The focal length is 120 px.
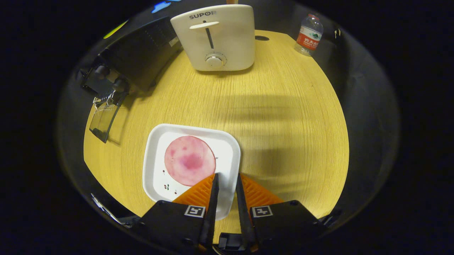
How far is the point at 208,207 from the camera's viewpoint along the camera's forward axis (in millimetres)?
75

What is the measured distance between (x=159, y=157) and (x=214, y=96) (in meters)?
0.153

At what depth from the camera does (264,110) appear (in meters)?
0.174

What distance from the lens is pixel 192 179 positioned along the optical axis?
14.7 cm

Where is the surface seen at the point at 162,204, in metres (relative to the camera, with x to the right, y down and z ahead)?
(-0.053, 0.065, 0.063)

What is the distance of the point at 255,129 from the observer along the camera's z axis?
0.165 meters

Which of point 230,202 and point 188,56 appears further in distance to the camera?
point 188,56

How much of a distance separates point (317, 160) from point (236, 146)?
0.131 meters

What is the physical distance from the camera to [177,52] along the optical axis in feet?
0.809

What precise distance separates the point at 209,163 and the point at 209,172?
0.045 feet

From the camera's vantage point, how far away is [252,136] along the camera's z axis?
0.531 feet

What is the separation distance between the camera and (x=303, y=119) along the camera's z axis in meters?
0.162

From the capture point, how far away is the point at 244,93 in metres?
0.187

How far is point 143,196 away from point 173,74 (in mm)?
319

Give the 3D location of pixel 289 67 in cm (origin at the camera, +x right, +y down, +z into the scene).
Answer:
(13.6, -16.7, 19.8)

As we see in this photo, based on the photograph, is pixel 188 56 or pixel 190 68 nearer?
pixel 188 56

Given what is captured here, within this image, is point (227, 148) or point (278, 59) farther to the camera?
point (278, 59)
